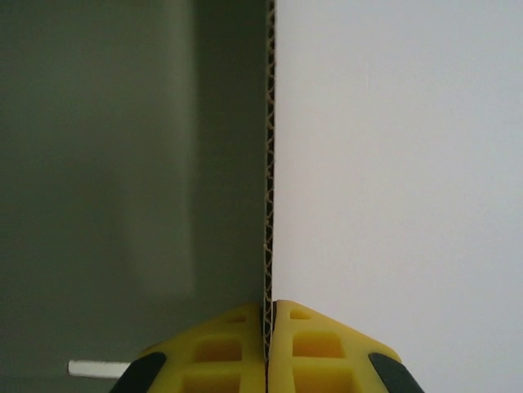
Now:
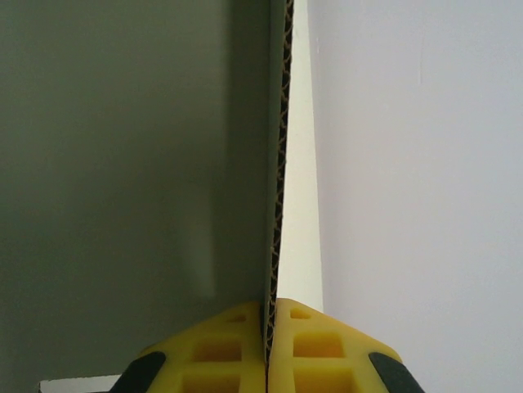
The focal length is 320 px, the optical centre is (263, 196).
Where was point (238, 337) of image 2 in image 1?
on the gripper
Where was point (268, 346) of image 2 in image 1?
on the gripper
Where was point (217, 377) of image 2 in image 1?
on the gripper
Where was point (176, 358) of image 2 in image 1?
on the gripper
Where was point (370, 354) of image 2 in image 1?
on the gripper
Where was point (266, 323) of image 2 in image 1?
on the gripper
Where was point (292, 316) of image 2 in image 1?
on the gripper
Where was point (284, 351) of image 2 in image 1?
on the gripper
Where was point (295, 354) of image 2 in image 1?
on the gripper
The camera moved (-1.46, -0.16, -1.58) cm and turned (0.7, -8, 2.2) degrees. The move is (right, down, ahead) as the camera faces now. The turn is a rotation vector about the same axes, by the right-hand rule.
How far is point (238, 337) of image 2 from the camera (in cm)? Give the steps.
Same point in image 1: it moves with the camera, so can't triangulate
Depth ≈ 7.1 cm
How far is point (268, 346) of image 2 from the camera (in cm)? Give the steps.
Same point in image 1: it moves with the camera, so can't triangulate
Depth ≈ 6.5 cm
